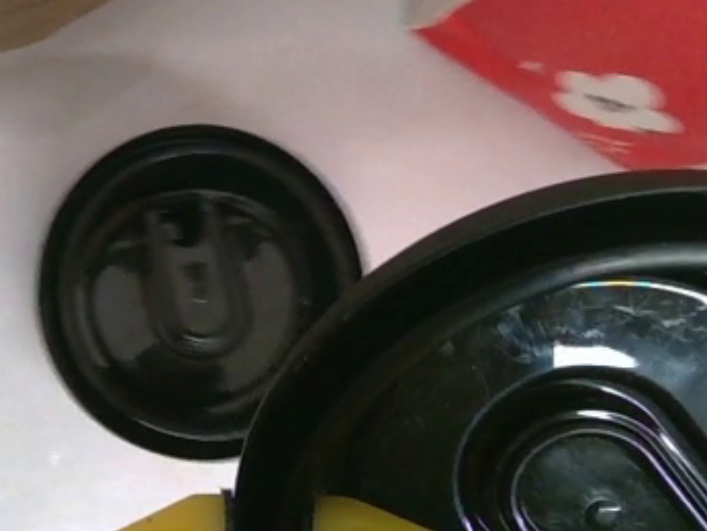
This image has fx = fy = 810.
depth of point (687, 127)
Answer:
254 millimetres
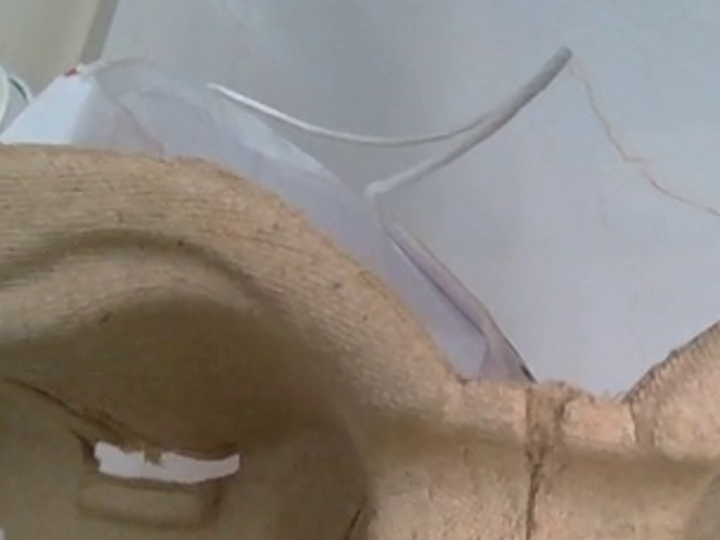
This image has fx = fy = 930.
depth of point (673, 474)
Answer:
73 millimetres
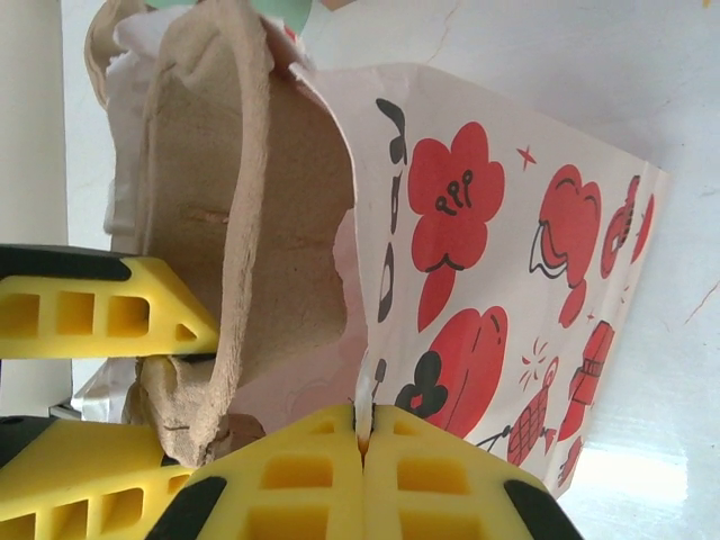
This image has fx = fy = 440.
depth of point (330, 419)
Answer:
83 millimetres
